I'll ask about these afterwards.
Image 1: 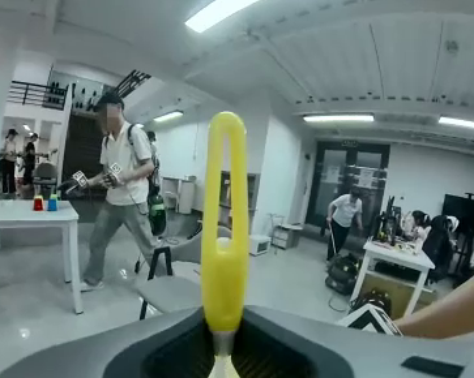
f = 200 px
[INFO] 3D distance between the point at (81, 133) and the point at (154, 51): 8.1 feet
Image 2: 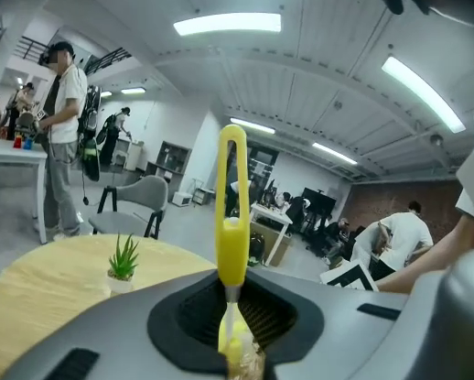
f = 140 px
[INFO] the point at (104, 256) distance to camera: 0.7 feet
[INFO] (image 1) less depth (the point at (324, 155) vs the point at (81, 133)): the point at (81, 133)
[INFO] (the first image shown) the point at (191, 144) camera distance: 14.9 feet
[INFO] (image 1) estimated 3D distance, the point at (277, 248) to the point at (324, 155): 9.1 feet
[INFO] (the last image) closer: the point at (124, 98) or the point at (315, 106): the point at (315, 106)
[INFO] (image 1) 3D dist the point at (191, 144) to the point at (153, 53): 7.4 feet
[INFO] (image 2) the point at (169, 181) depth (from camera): 9.5 feet
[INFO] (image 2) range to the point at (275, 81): 7.0 feet
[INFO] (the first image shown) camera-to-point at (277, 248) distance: 12.1 feet
